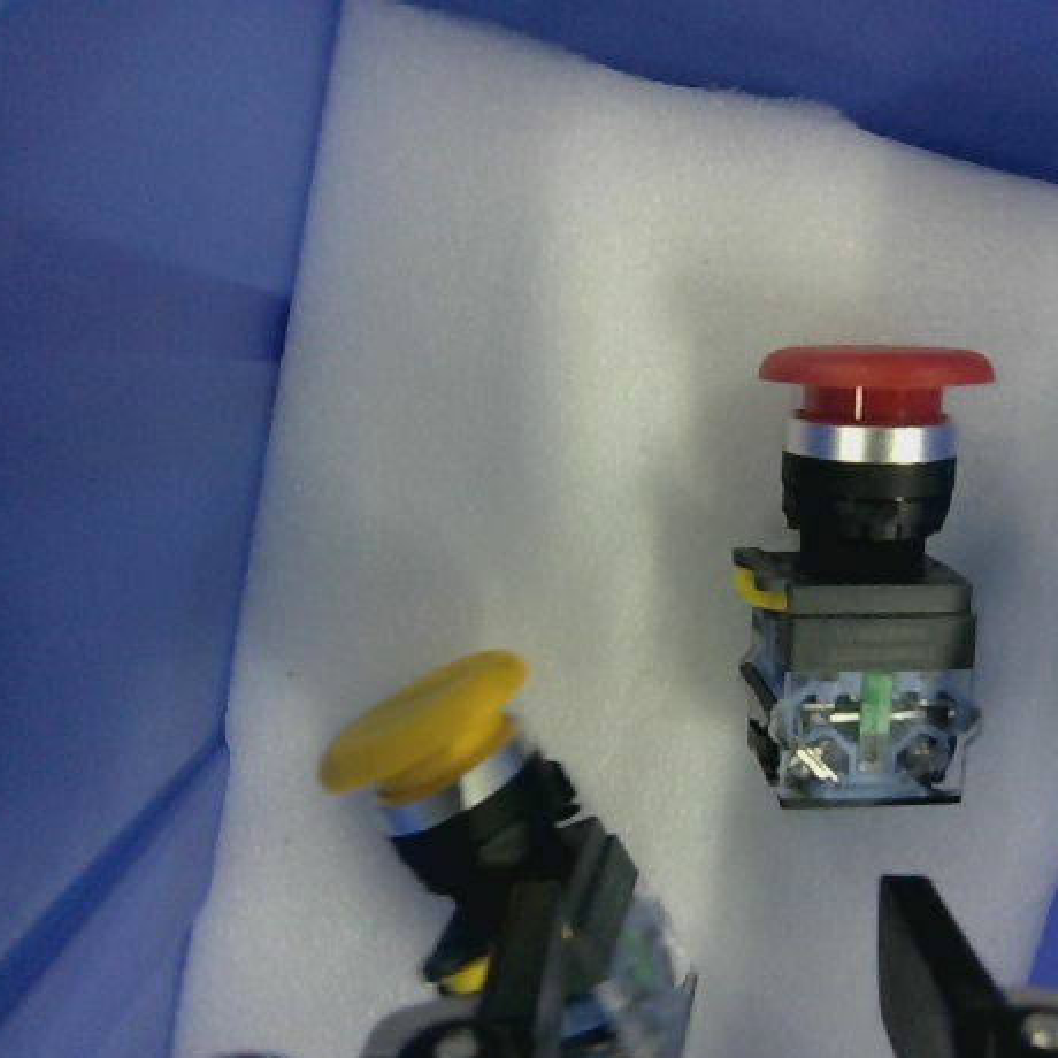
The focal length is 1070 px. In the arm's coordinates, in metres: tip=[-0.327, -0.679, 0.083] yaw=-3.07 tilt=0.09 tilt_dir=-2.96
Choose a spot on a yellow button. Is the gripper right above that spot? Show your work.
Yellow button: at (451, 757)
Where the gripper would land: (669, 798)
Error right in the picture ≈ -0.042 m
Error up in the picture ≈ 0.018 m
Picture right, in the arm's axes = (cos(yaw), sin(yaw)) = (cos(-3.07), sin(-3.07)) = (-0.997, -0.072)
Picture up, in the arm's axes = (-sin(yaw), cos(yaw)) = (0.072, -0.997)
Move = error right × picture right + error up × picture up = -0.042 × (-0.997, -0.072) + 0.018 × (0.072, -0.997) = (0.043, -0.015) m
Goal = tip + move = (-0.327, -0.679) + (0.043, -0.015) = (-0.284, -0.694) m
Length of the move = √(0.043² + (-0.015)²) = 0.046 m
Lined up (within 0.02 m)? 0.046 ≥ 0.02, so no
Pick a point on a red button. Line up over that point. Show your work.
Red button: at (865, 576)
Where the gripper would land: (669, 798)
Error right in the picture ≈ 0.034 m
Error up in the picture ≈ 0.050 m
Picture right, in the arm's axes = (cos(yaw), sin(yaw)) = (cos(-3.07), sin(-3.07)) = (-0.997, -0.072)
Picture up, in the arm's axes = (-sin(yaw), cos(yaw)) = (0.072, -0.997)
Move = error right × picture right + error up × picture up = 0.034 × (-0.997, -0.072) + 0.050 × (0.072, -0.997) = (-0.030, -0.052) m
Goal = tip + move = (-0.327, -0.679) + (-0.030, -0.052) = (-0.357, -0.731) m
Length of the move = √((-0.030)² + (-0.052)²) = 0.060 m
Lined up to begin with (within 0.02 m)? 0.060 ≥ 0.02, so no
